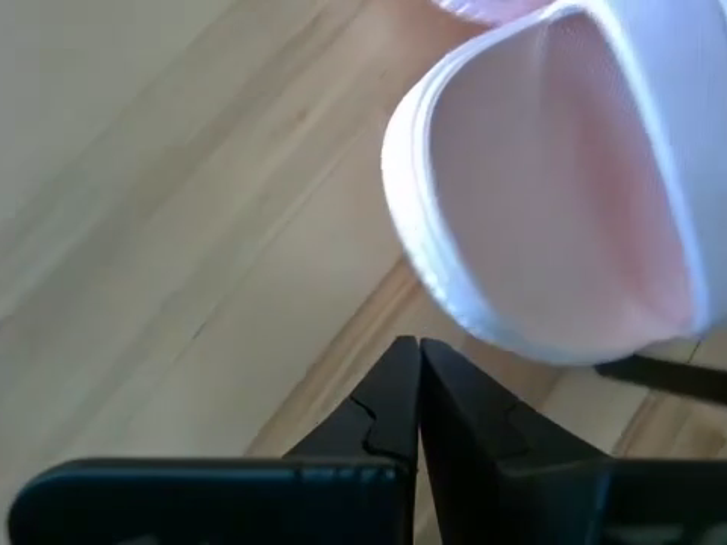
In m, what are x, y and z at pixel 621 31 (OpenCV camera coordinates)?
(0.051, -0.047, 0.094)

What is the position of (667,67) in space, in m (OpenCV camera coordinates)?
(0.059, -0.040, 0.093)

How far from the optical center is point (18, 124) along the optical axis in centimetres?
10.8

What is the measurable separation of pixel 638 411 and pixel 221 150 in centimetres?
15.2

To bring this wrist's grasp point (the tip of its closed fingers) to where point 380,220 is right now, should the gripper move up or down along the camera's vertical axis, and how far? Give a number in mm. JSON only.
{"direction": "up", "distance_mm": 34}

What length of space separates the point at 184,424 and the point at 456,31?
0.127m

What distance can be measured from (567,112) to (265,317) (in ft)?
0.281

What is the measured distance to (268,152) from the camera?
0.405 feet

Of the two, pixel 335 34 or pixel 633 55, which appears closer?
pixel 633 55

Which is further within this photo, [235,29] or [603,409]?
[603,409]

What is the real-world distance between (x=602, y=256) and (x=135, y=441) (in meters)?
0.117

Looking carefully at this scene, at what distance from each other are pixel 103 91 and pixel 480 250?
0.092 metres

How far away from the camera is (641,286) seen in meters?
0.113

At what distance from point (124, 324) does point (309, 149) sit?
61 mm

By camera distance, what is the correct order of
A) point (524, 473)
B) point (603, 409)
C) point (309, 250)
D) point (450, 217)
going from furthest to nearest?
point (603, 409), point (309, 250), point (450, 217), point (524, 473)

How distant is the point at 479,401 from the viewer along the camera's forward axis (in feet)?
0.241

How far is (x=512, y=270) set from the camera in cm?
10.7

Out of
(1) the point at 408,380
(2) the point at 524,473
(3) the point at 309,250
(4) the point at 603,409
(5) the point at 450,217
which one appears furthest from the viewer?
(4) the point at 603,409

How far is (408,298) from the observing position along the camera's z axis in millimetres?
134

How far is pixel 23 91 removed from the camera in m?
0.108

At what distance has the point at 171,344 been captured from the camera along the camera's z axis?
11.8 cm

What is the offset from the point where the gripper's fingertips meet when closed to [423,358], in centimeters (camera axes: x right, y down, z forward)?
(-0.3, -0.4, -1.6)

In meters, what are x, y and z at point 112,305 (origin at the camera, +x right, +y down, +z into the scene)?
(-0.057, 0.007, 0.114)

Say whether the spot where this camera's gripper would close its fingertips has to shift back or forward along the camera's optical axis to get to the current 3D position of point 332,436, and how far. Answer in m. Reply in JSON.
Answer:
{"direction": "back", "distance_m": 0.046}

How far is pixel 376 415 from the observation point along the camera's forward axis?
0.225 ft

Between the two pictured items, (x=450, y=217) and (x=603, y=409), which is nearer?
(x=450, y=217)

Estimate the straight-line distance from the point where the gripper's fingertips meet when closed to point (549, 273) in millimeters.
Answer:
34
